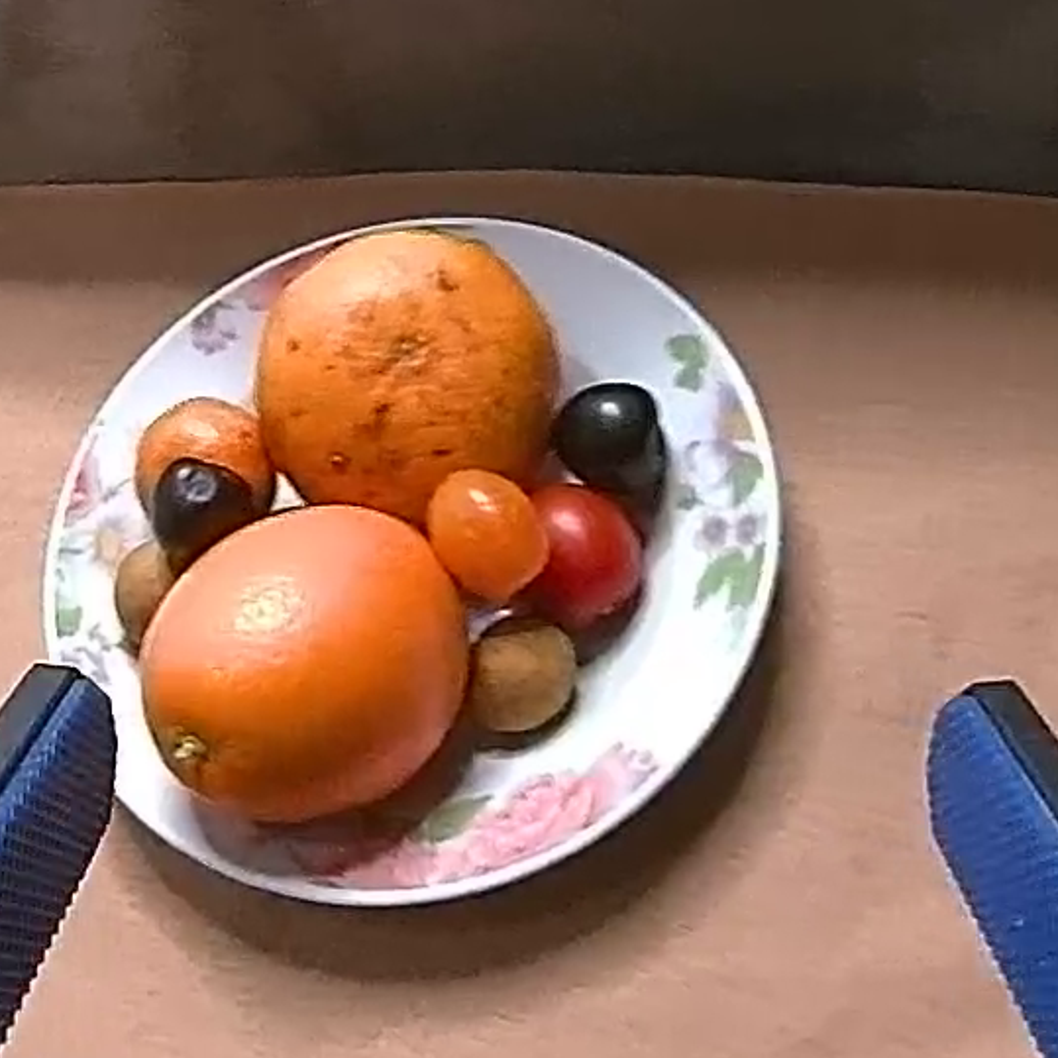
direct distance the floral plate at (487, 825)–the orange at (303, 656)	56 millimeters
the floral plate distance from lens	240 millimeters
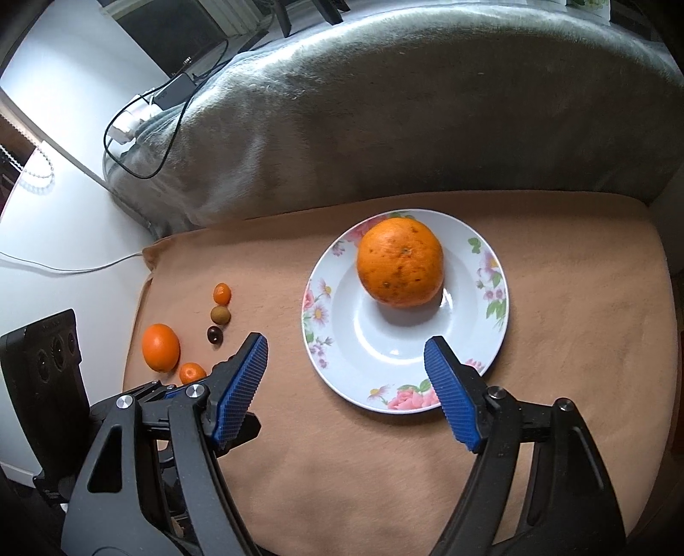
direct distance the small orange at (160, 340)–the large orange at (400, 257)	347 millimeters
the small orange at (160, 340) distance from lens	307 millimeters
